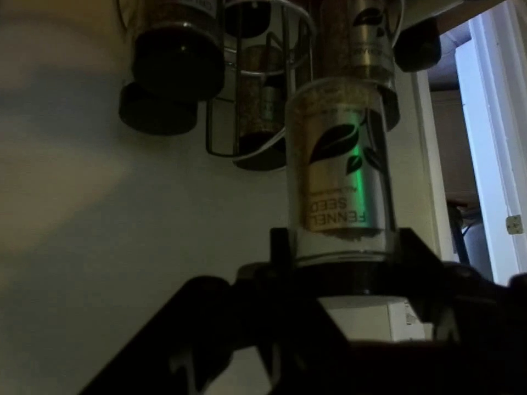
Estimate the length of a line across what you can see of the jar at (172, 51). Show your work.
Physical size ≈ 4.1 cm
Edge pixels: (133, 51), (223, 51)
Size in pixels = 223 - 133 = 90 px
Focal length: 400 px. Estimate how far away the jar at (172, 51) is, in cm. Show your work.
Depth = focal length × physical size / size in pixels = 400 × 4.1 / 90 = 18.2 cm
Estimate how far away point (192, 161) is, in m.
0.316
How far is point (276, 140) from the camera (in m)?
0.241
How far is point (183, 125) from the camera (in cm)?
24.5
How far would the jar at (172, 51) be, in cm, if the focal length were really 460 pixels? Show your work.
Depth = focal length × physical size / size in pixels = 460 × 4.1 / 90 = 21.0 cm
